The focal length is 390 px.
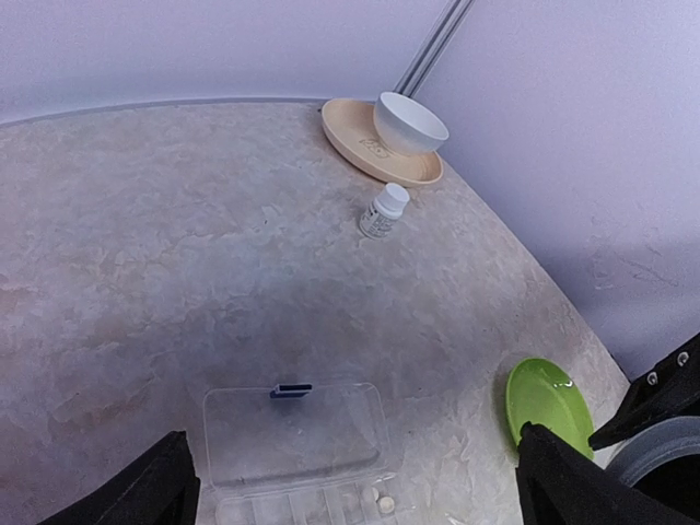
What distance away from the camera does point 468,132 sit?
696 millimetres

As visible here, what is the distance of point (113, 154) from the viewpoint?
0.327 metres

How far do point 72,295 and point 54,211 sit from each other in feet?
0.292

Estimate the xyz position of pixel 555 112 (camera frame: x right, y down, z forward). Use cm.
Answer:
(35.0, -25.9, 56.5)

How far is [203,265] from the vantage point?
302mm

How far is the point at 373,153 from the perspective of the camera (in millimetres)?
540

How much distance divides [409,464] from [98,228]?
315mm

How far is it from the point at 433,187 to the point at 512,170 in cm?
19.6

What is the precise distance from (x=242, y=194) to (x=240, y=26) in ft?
0.802

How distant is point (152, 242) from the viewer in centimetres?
29.1

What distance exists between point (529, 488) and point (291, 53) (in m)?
0.586

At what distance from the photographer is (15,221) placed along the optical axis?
233 mm

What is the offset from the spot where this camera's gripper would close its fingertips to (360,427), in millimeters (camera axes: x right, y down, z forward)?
(6, 73, 179)

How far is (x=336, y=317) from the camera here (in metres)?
0.331

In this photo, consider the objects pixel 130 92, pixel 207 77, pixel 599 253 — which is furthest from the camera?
pixel 599 253

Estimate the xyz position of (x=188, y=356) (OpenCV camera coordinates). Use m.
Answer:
(-0.113, 0.065, 0.249)

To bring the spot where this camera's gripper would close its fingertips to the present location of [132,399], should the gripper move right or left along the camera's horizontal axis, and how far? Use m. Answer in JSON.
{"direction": "left", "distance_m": 0.142}

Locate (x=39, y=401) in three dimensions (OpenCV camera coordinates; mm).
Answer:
(-195, 87, 176)

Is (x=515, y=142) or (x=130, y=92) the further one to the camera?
(x=515, y=142)

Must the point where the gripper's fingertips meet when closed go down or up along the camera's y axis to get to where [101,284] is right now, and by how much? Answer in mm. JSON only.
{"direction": "up", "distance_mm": 34}

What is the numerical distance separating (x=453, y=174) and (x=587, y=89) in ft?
0.935

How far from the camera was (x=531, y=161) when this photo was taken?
62.4 centimetres

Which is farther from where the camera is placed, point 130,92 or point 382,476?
point 130,92

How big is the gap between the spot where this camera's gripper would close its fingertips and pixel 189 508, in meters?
0.050

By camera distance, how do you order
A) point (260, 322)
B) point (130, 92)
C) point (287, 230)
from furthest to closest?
point (130, 92)
point (287, 230)
point (260, 322)

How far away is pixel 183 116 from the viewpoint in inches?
16.22
